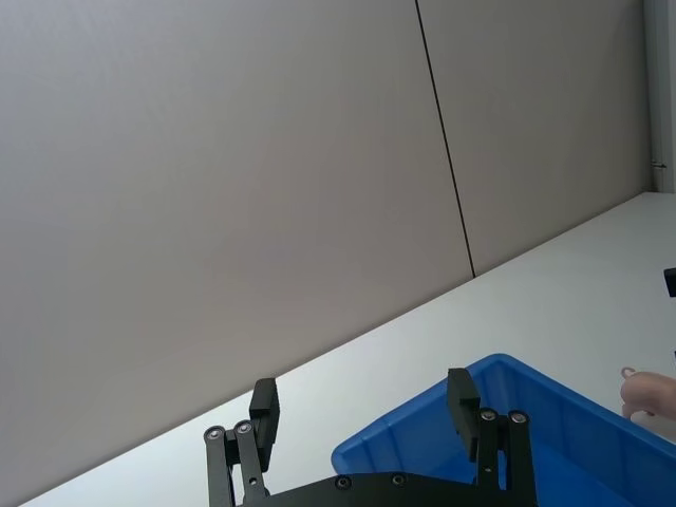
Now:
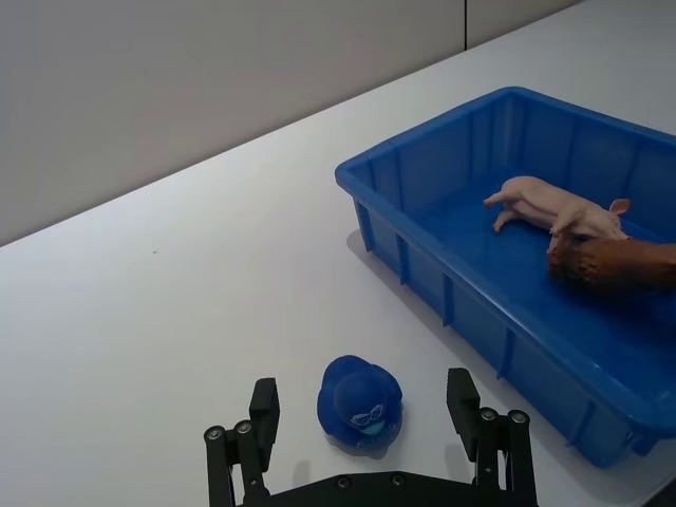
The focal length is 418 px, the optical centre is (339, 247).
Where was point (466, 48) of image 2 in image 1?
[474, 275]
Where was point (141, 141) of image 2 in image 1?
[175, 385]
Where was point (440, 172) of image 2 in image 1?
[440, 441]
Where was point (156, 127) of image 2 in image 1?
[190, 372]
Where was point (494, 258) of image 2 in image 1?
out of view
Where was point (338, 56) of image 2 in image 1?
[354, 297]
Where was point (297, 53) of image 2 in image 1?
[317, 299]
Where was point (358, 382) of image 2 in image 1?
out of view
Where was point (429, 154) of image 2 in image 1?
[425, 427]
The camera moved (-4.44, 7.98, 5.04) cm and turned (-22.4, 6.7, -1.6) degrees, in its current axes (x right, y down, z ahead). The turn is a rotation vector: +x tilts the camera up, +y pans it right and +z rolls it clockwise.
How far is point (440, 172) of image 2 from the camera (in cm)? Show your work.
Match in image 1: (440, 441)
Lens distortion: small
Corrected for the turn = (440, 441) rotated by (22.4, -6.7, 1.6) degrees = (379, 265)
Shift in y = 265 - 172 = 93 px
Pixels from centre = 265 - 247 = 18 px
Depth = (focal length * move down - pixels from centre * move ahead) / shift = (418 * 7.98 - 18 * 5.04) / 93 = (3335.64 - 90.72) / 93 = 3244.92 / 93 = 34.9 cm
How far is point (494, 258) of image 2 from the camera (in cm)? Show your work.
Match in image 1: out of view, so can't triangulate
Estimated depth ~ 29.7 cm
